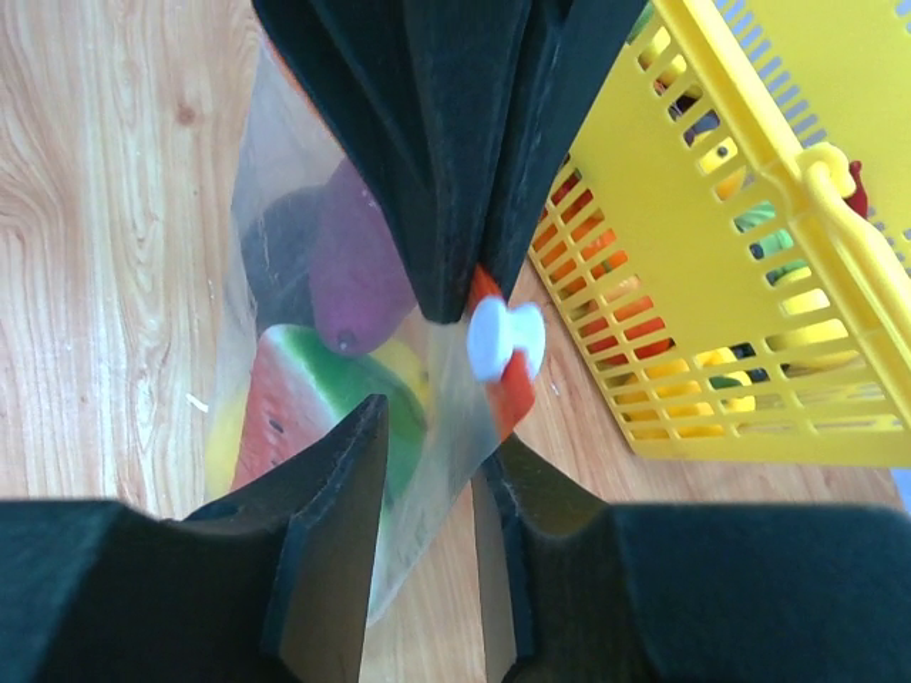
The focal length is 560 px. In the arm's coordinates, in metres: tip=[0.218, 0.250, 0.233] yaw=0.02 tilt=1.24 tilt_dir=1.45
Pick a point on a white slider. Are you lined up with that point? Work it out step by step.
White slider: pixel (501, 330)
Spot straight below the gripper: (427, 410)
Offset right in the picture: about -0.008 m, after correcting for the viewing angle (in raw pixels, the point is right of the landing spot)
Offset up in the picture: about 0.001 m
Picture right, in the arm's axes = (cos(yaw), sin(yaw)) = (cos(0.02), sin(0.02)) = (1.000, 0.020)
Picture up, in the arm's axes = (-sin(yaw), cos(yaw)) = (-0.020, 1.000)
Move = offset right * picture right + offset up * picture up = -0.008 * (1.000, 0.020) + 0.001 * (-0.020, 1.000) = (-0.008, 0.001) m
Target = tip + move = (0.218, 0.250) + (-0.008, 0.001) = (0.210, 0.251) m
Length of the move = sqrt((-0.008)^2 + 0.001^2) = 0.008 m
Lined up (within 0.02 m)? 0.008 < 0.02, so yes
